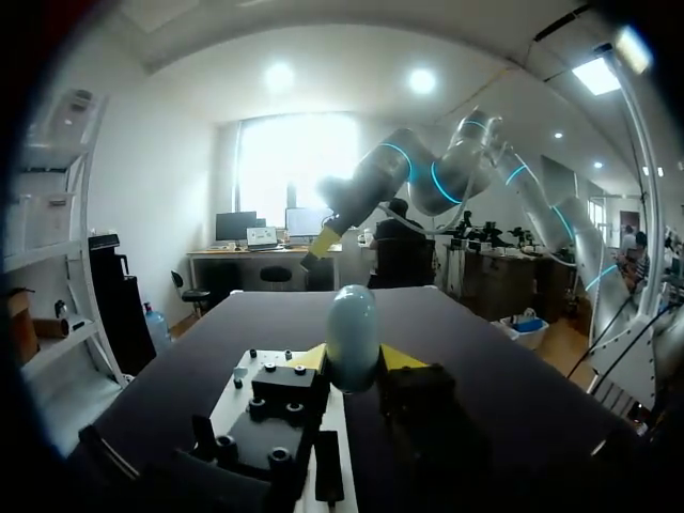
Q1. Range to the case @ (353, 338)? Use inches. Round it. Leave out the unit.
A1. 4

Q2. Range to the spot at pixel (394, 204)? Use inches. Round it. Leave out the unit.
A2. 74

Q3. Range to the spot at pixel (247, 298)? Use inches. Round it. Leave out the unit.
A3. 25

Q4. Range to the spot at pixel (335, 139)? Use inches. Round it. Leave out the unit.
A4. 102

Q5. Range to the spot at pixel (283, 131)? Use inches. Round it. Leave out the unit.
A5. 100

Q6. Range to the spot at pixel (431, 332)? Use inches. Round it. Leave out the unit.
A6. 16

